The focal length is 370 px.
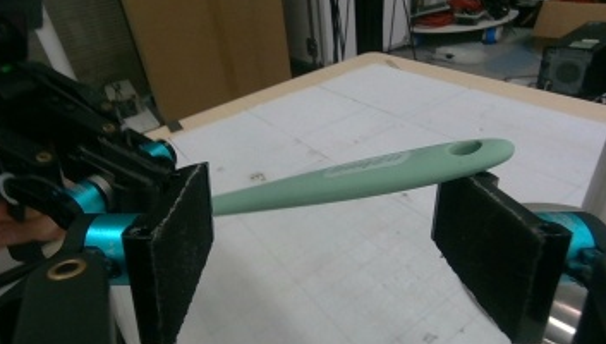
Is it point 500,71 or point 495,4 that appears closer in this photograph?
point 500,71

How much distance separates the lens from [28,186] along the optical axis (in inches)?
5.08

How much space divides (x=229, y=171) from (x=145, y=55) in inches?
56.82

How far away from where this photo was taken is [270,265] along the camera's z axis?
0.300m

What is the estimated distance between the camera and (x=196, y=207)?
0.297ft

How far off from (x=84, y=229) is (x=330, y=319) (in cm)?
21.1

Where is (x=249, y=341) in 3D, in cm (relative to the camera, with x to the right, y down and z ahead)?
(-3.5, 11.2, 24.5)

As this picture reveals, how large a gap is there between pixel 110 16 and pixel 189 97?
0.728 m

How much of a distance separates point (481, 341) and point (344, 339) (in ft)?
0.272

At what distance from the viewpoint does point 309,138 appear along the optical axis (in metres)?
0.473

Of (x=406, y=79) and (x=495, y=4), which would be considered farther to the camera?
(x=495, y=4)

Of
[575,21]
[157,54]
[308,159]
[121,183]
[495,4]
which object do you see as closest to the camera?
[121,183]

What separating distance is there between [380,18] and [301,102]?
3.425 feet

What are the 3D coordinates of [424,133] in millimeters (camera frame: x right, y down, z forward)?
(144, -46, 448)

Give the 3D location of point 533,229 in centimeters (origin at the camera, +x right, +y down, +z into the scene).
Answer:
(4.2, 1.1, 7.0)

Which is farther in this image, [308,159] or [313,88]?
[313,88]

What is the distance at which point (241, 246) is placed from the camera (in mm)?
322

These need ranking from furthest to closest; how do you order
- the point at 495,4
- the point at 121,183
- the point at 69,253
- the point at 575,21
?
the point at 495,4, the point at 575,21, the point at 121,183, the point at 69,253

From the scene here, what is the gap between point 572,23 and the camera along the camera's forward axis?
90.22 inches

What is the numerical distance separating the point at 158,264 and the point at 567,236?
74 mm

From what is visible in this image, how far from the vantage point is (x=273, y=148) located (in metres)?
0.462

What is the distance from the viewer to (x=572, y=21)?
228.9cm

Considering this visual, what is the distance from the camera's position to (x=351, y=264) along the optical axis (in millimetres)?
293
